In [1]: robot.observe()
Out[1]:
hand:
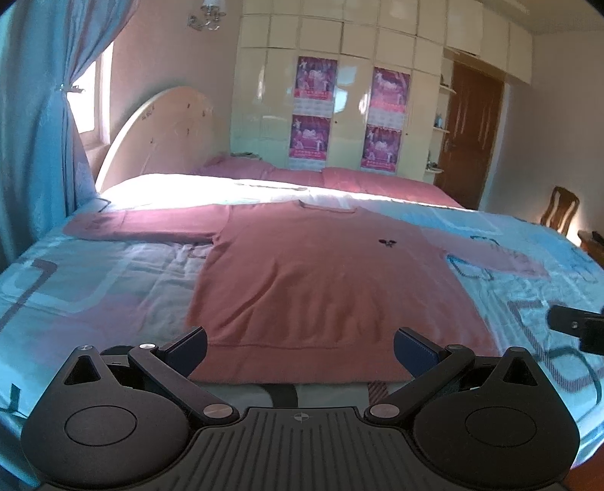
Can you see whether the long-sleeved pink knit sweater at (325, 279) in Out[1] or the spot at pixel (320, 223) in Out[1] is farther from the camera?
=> spot at pixel (320, 223) in Out[1]
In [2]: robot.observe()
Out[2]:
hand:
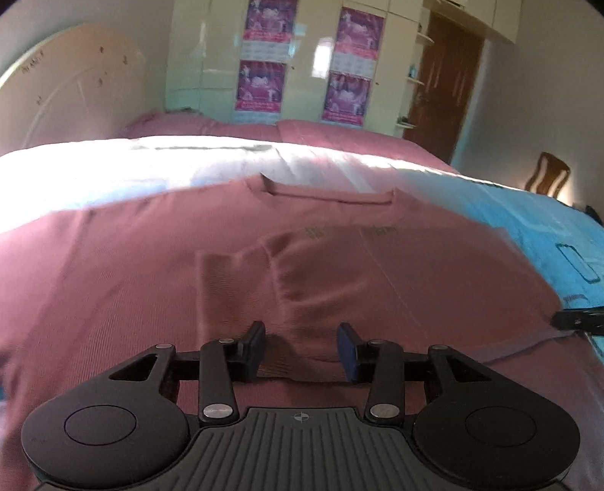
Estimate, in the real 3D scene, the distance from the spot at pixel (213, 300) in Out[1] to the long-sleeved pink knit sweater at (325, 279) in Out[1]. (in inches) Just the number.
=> 7.7
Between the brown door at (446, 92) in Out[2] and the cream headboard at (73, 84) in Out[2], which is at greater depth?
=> brown door
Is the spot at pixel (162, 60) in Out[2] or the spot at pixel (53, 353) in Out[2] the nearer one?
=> spot at pixel (53, 353) in Out[2]
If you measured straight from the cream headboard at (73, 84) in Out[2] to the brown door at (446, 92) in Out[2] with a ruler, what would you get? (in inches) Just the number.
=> 135.9
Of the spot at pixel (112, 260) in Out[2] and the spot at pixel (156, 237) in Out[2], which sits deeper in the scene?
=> spot at pixel (156, 237) in Out[2]
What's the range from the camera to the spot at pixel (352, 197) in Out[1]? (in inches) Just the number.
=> 38.0
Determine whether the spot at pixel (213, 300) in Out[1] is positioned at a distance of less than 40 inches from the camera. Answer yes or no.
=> yes
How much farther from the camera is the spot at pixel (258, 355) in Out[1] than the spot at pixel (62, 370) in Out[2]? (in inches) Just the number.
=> 9.4
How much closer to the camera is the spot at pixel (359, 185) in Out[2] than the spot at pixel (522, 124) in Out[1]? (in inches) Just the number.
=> 87.7
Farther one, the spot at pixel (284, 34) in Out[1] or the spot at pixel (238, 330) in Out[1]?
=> spot at pixel (284, 34) in Out[1]
